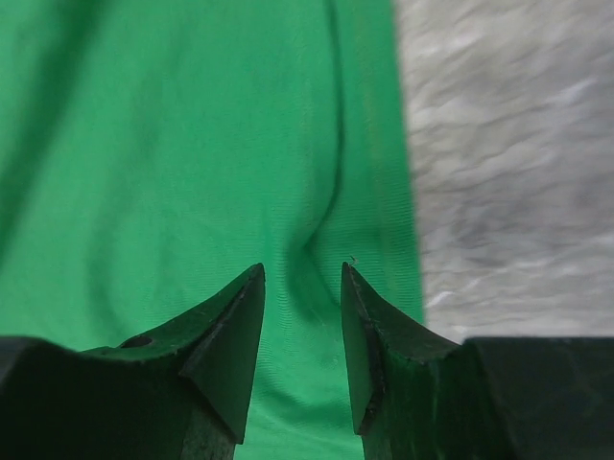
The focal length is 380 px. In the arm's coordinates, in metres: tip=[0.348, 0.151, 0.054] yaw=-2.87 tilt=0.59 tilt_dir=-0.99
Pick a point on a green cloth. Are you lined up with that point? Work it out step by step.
Green cloth: pixel (190, 141)
Spot straight below the gripper: (321, 240)
Gap right in the picture ≈ -0.064 m
Gap up in the picture ≈ 0.048 m
Picture right, in the arm's axes = (cos(yaw), sin(yaw)) = (cos(-2.87), sin(-2.87)) = (-0.963, -0.268)
Picture up, in the arm's axes = (-sin(yaw), cos(yaw)) = (0.268, -0.963)
Move = gap right × picture right + gap up × picture up = -0.064 × (-0.963, -0.268) + 0.048 × (0.268, -0.963) = (0.074, -0.029) m
New position = tip + move = (0.348, 0.151) + (0.074, -0.029) = (0.422, 0.122) m
Length of the move = √(0.074² + (-0.029)²) = 0.079 m
Lined up (within 0.02 m)? 0.079 ≥ 0.02, so no
